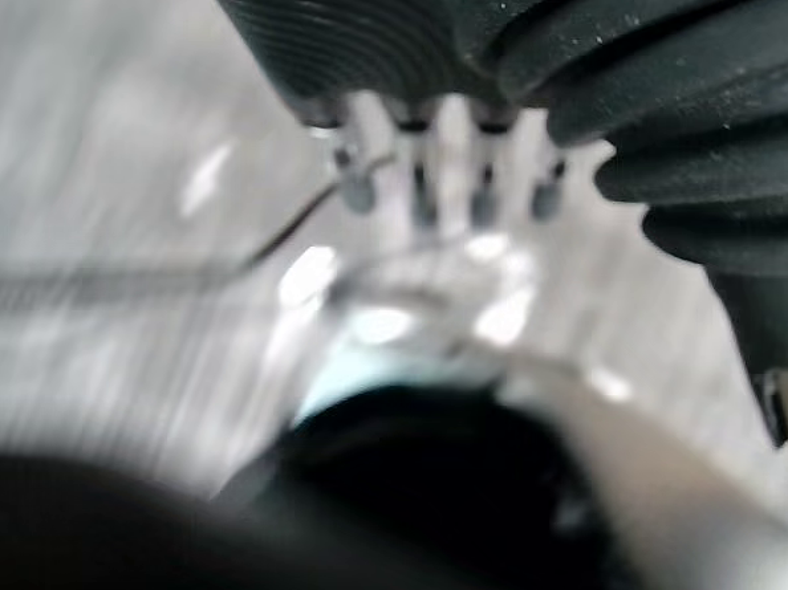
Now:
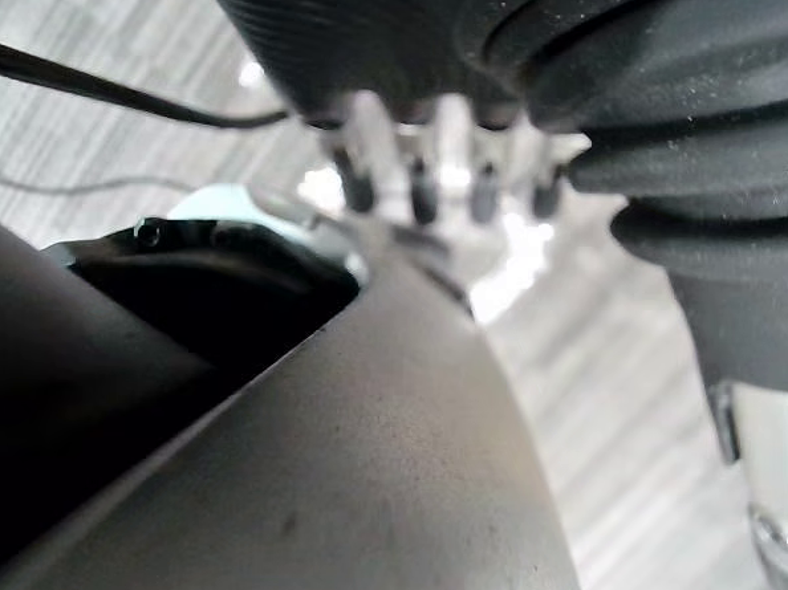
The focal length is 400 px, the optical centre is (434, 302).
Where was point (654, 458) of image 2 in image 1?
[732, 416]
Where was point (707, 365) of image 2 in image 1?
on the gripper
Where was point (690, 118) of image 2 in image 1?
on the gripper
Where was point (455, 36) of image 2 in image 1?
on the gripper
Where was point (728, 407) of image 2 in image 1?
on the gripper
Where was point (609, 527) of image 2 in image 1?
hidden
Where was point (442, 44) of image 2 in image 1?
on the gripper
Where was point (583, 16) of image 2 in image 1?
on the gripper
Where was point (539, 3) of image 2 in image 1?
on the gripper
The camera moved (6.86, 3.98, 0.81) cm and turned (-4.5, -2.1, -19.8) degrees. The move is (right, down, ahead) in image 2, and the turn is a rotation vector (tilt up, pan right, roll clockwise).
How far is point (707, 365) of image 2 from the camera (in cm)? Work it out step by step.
Same point in image 1: it moves with the camera, so can't triangulate
Estimated depth ≈ 8.0 cm
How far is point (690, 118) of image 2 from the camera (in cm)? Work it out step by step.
Same point in image 1: it moves with the camera, so can't triangulate
Estimated depth ≈ 5.5 cm
